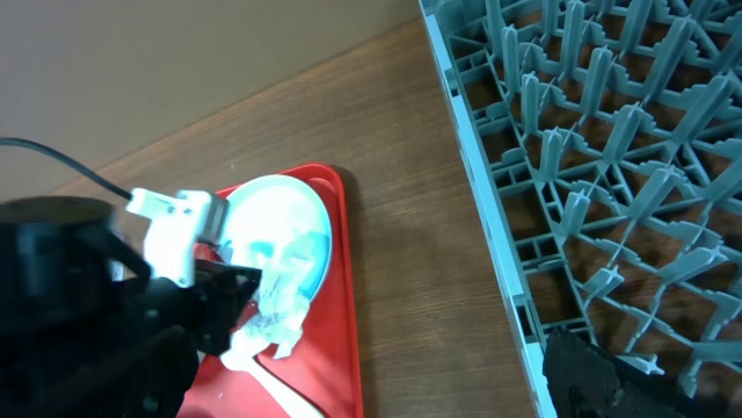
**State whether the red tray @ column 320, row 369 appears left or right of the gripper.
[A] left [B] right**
[A] left

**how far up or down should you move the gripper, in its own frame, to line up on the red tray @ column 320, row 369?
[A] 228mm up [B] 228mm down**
[B] 228mm down

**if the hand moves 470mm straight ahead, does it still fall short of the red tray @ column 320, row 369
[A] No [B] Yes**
[A] No

